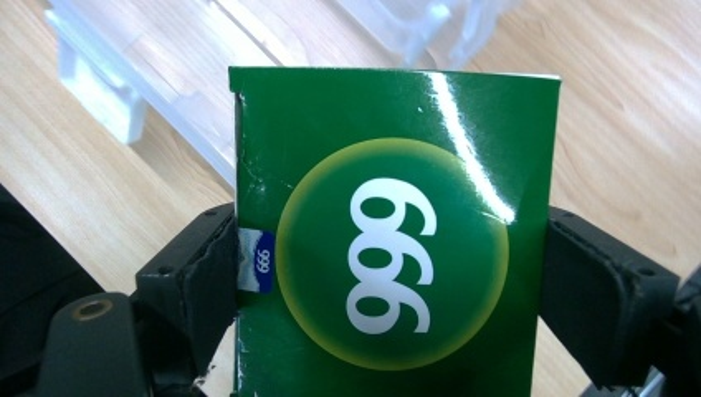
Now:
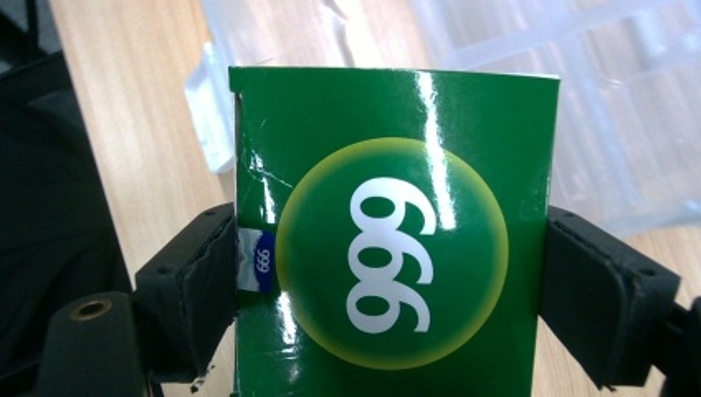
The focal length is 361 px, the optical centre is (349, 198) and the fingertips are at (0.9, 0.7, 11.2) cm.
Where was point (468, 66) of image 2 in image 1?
out of view
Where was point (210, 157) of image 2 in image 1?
[118, 133]
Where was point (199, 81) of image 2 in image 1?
[72, 68]
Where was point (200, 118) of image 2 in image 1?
[90, 101]
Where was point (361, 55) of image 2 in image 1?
out of view
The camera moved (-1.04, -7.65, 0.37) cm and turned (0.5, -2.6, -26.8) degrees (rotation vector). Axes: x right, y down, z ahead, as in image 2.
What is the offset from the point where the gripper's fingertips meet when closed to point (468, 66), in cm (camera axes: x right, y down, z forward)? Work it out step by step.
In image 1: out of view, so can't triangulate
Depth by eye ≈ 30.7 cm
Right of the camera = (x − centre x) × depth / focal length = (468 − 349) × 30.7 / 361 = 10.1 cm
Down from the camera = (y − centre y) × depth / focal length = (66 − 198) × 30.7 / 361 = -11.2 cm
From the fingertips = (right, down, depth) − fingertips = (10.1, -11.2, 30.7) − (0.9, 0.7, 11.2) = (9.2, -11.9, 19.5) cm
Is that point where the fingertips would close? no
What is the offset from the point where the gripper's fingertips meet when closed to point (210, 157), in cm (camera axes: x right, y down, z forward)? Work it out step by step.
In image 1: (118, 133)
Lens distortion: small
Without the rotation = (118, 133) rotated by (-0.5, 2.6, 26.8) degrees = (192, 47)
Disparity in y = 47 − 157 = -110 px
Pixels from centre = 47 − 198 = -151 px
Depth = (focal length × move down − pixels from centre × move ahead) / disparity = (361 × (-7.65) − (-151) × 0.37) / (-110) = (-2761.65 − (-55.87)) / (-110) = -2705.78 / (-110) = 24.6 cm
Right of the camera = (x − centre x) × depth / focal length = (210 − 349) × 24.6 / 361 = -9.5 cm
Down from the camera = (y − centre y) × depth / focal length = (157 − 198) × 24.6 / 361 = -2.8 cm
From the fingertips = (right, down, depth) − fingertips = (-9.5, -2.8, 24.6) − (0.9, 0.7, 11.2) = (-10.4, -3.5, 13.4) cm
Is that point where the fingertips would close? no
